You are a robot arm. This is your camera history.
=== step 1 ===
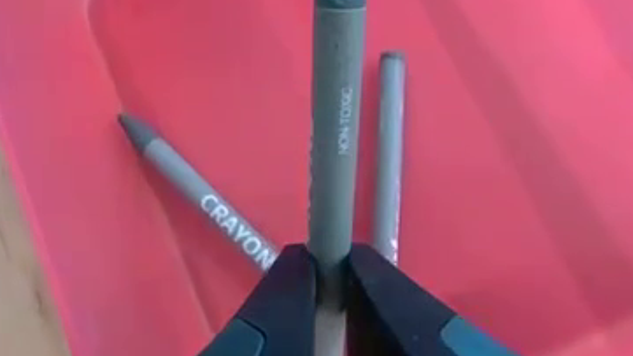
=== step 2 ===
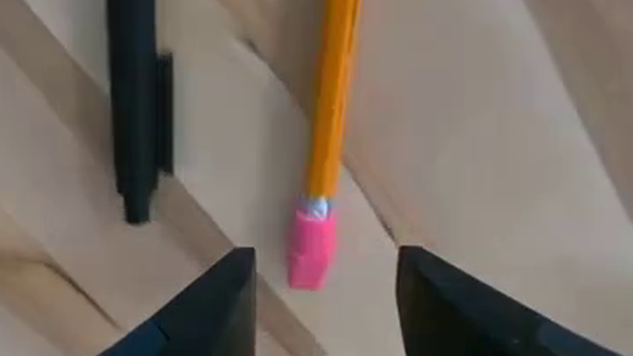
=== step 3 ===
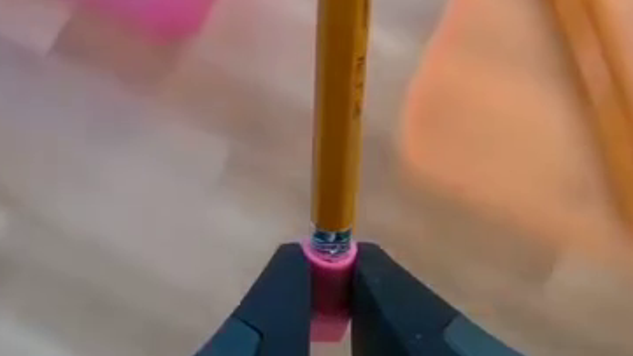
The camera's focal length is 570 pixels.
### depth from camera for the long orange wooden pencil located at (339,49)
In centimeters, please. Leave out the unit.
7.9

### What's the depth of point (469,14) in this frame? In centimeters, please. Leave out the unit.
31.4

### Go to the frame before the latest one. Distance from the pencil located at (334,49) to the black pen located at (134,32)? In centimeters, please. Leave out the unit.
4.2

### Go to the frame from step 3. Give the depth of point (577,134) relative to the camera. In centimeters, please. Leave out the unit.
30.0

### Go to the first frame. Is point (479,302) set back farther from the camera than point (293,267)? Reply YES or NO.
YES.

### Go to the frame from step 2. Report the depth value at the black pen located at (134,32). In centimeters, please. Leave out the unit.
11.6

